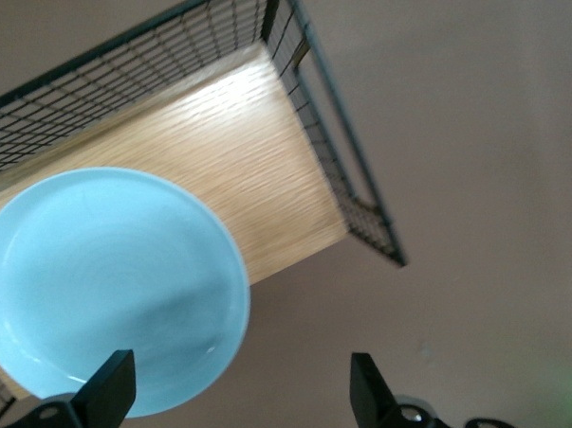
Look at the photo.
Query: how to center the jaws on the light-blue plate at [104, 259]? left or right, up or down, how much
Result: Needs 3.9 inches to the left and 1.2 inches up to point at the light-blue plate.
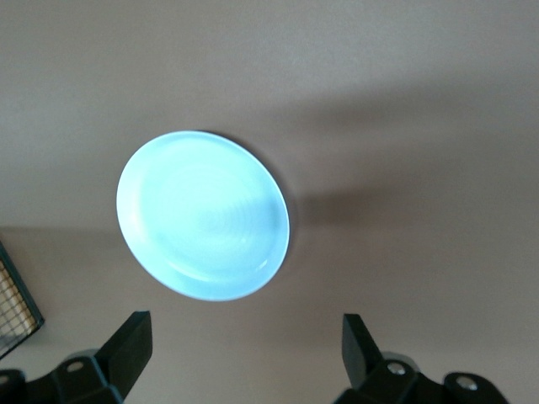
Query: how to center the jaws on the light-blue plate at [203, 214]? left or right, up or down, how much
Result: Needs 2.3 inches to the left and 1.1 inches up to point at the light-blue plate.
